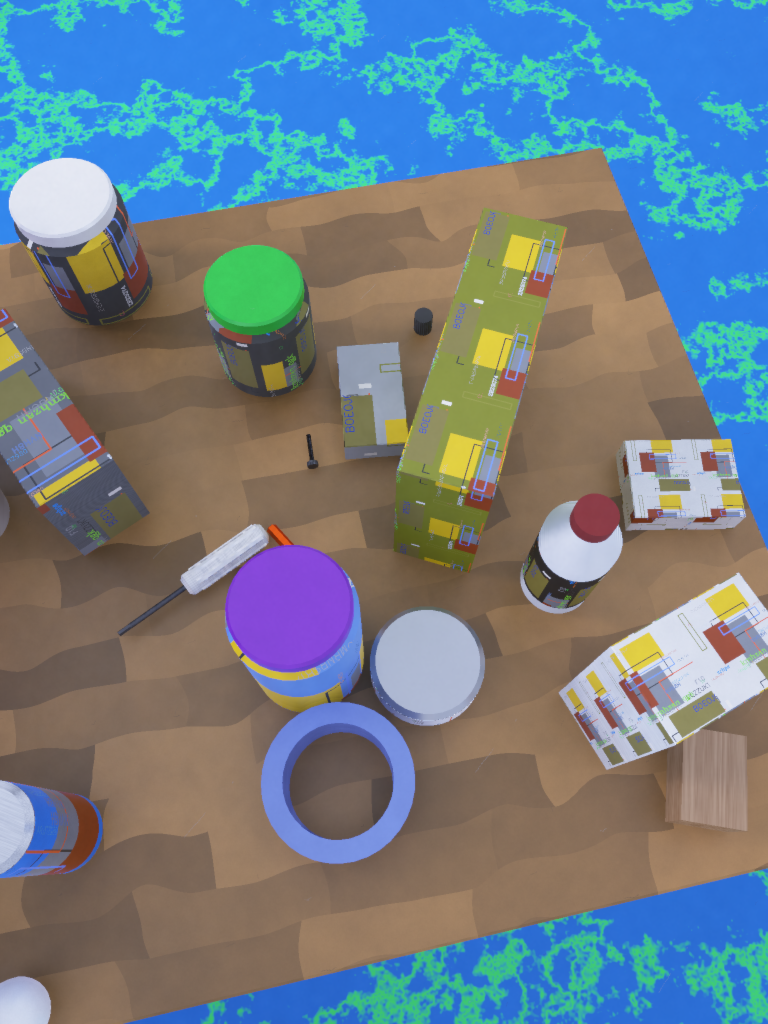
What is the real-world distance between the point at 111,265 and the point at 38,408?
0.16m

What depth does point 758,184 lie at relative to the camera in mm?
1764

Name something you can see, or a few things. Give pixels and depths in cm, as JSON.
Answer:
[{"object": "jar", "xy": [296, 626], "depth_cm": 49.4}]

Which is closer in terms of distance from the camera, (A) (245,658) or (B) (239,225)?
(A) (245,658)

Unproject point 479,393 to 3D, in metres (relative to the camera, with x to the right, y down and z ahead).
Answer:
(0.064, -0.079, 0.551)

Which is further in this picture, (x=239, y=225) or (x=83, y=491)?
(x=239, y=225)

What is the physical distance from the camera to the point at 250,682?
0.63m

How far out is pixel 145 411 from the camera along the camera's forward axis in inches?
28.48

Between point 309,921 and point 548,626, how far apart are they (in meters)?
0.28

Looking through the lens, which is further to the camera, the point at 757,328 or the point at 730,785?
the point at 757,328

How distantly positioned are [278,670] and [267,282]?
31.4 cm

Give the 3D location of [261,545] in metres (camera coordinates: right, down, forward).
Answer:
(-0.098, 0.027, 0.663)

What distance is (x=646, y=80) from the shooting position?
1.88 metres

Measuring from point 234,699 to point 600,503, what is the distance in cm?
30.9

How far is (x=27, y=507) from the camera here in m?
0.69

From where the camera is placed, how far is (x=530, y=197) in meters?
0.82

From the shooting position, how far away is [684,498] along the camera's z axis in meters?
0.66

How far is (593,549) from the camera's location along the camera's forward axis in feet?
1.80
